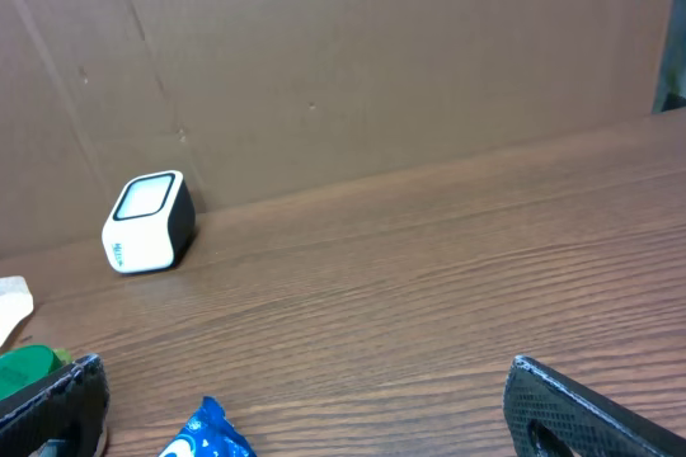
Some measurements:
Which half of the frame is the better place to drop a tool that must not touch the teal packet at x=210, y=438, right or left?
right

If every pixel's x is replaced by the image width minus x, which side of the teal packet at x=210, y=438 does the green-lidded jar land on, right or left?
right

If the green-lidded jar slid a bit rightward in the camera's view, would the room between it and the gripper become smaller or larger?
smaller

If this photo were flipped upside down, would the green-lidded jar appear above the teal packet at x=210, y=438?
no

